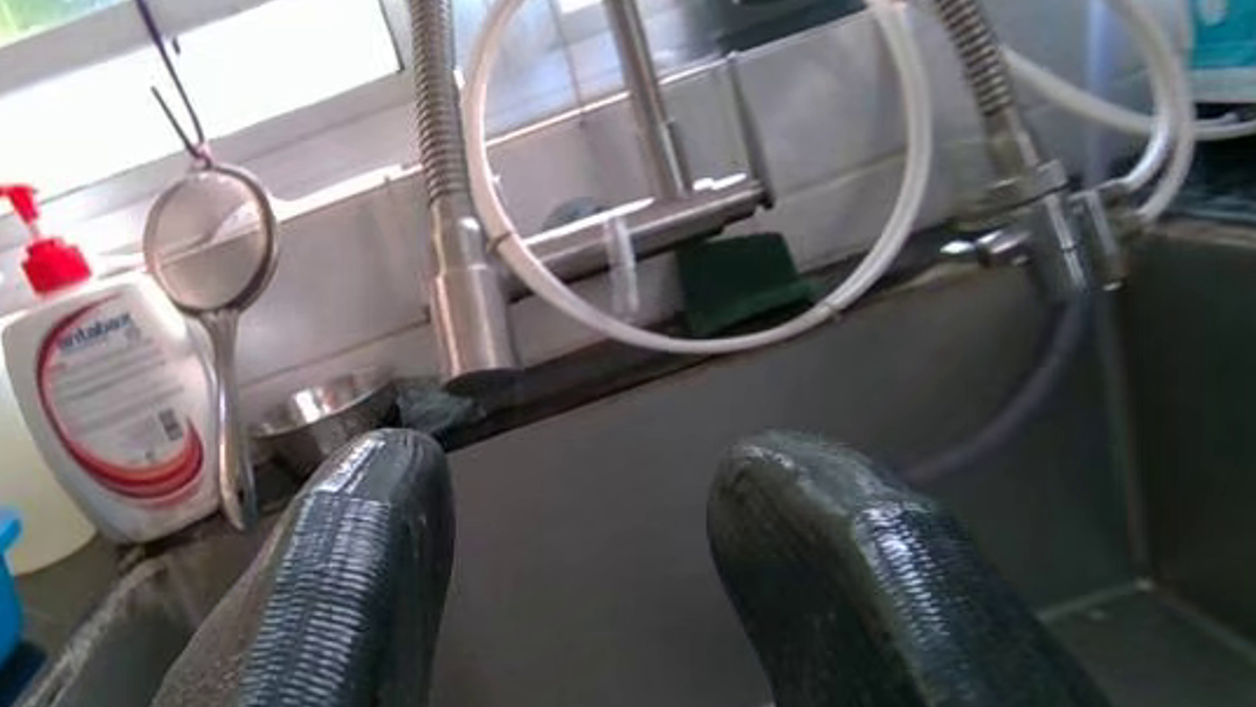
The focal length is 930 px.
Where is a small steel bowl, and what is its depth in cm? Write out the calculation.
Pixel: (319, 417)
Endpoints: (264, 458), (389, 375)
Span in the image = √((389 - 264)² + (458 - 375)²) = 150 px
Real span ≈ 8.0 cm
Depth = focal length × real span / span in the image = 930 × 8.0 / 150 = 49.6 cm
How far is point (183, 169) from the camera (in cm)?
54.4
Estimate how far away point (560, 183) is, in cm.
50.7
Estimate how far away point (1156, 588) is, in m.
0.52
